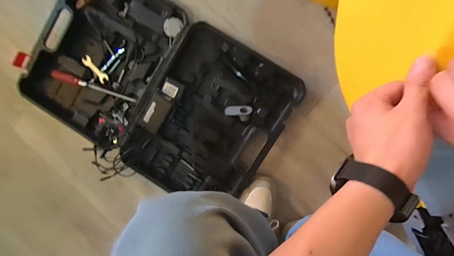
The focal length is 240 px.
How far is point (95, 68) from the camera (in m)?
0.654
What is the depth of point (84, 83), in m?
0.633
